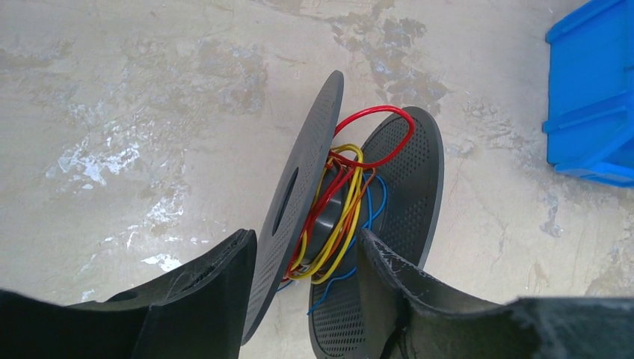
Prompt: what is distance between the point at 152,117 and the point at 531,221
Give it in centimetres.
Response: approximately 46.6 cm

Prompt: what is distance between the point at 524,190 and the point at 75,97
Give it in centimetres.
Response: approximately 52.1 cm

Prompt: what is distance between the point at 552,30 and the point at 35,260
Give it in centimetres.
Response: approximately 66.3 cm

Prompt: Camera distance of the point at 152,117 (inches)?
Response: approximately 12.5 in

